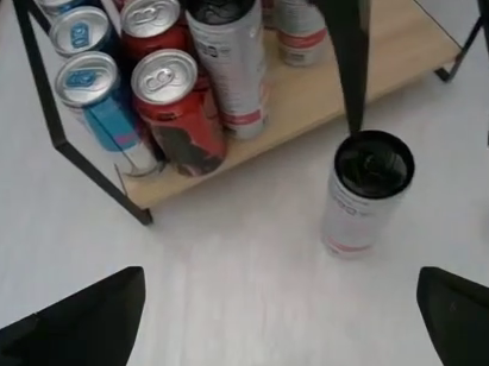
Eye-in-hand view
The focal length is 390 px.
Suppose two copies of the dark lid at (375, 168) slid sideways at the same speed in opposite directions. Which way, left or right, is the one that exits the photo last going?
left
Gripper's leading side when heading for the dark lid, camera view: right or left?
right
